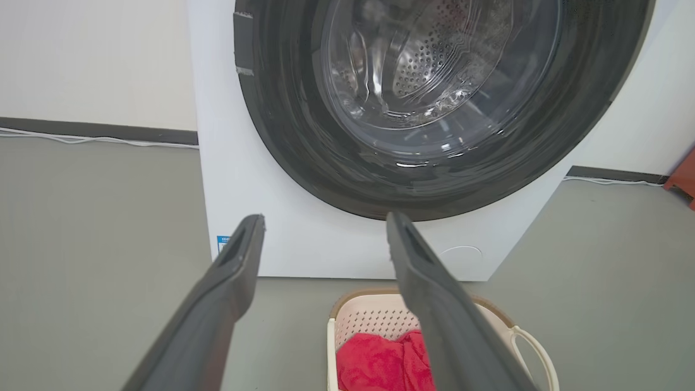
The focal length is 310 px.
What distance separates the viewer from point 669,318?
818 millimetres

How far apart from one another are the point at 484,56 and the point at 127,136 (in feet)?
4.18

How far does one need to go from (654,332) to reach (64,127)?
6.419ft

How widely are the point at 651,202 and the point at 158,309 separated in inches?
74.27

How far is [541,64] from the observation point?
446 millimetres

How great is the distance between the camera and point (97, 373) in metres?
0.48

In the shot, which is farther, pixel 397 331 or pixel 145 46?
pixel 145 46

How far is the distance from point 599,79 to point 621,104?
108.8 cm

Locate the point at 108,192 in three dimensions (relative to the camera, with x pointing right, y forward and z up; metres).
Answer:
(-0.678, 0.839, 0.009)

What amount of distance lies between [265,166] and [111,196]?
623 mm

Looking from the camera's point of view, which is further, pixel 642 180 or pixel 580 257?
pixel 642 180

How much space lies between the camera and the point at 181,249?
72.6 cm

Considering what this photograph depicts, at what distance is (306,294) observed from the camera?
0.68 meters

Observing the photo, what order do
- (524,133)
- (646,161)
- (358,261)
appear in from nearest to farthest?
(524,133) < (358,261) < (646,161)

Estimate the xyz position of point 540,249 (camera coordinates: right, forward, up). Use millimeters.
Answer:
(580, 962, -164)

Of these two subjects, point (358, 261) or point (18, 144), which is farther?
point (18, 144)

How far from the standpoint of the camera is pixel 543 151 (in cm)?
49.6

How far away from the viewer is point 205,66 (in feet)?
1.28

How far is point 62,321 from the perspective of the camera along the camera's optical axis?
53.3 cm

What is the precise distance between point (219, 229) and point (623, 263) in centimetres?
118.1

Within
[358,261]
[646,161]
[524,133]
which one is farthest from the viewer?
[646,161]

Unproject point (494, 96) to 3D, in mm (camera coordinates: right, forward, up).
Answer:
(227, 496, 154)

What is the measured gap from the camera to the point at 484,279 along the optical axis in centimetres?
76.6
